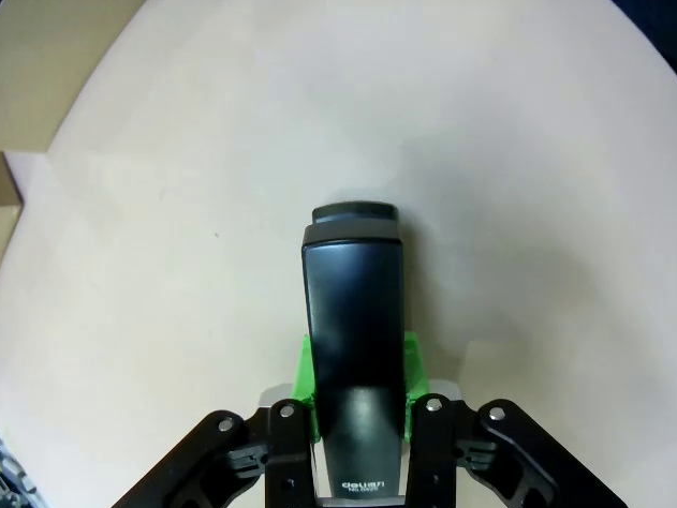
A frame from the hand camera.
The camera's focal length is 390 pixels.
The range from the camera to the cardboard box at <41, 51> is 15 centimeters.
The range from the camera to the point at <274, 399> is 11 centimeters.
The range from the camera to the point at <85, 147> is 19 centimeters.
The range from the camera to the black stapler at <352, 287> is 11 centimeters.
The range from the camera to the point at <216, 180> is 18 centimeters.
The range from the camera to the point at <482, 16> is 14 centimeters.
